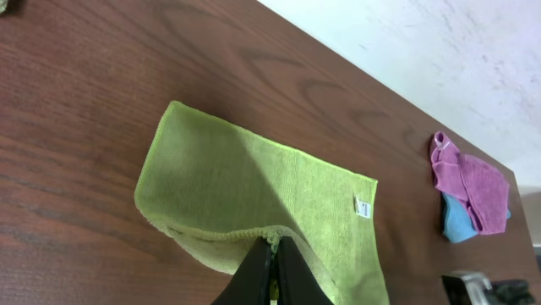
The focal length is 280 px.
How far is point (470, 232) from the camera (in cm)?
51.4
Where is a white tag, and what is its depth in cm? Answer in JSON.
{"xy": [361, 206], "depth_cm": 38.1}
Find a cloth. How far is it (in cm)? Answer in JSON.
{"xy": [232, 189], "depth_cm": 27.9}
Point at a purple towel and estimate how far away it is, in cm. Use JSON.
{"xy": [468, 179], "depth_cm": 53.7}
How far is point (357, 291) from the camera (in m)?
0.331
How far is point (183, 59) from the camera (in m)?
0.295
